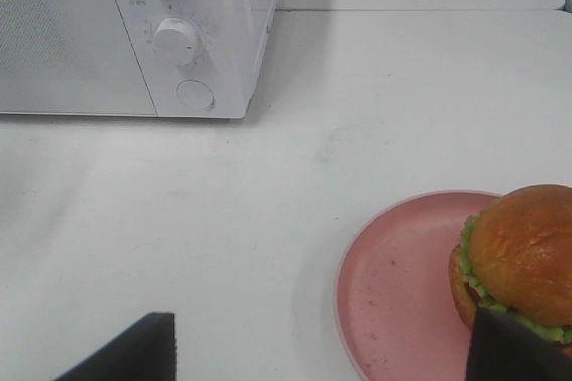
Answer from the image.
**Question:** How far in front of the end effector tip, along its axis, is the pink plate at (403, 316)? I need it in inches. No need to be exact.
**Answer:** 9 in

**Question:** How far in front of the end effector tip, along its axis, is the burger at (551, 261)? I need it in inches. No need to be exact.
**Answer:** 6 in

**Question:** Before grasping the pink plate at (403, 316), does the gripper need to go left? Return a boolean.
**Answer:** false

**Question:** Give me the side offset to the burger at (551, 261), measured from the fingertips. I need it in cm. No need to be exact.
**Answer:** right: 14 cm

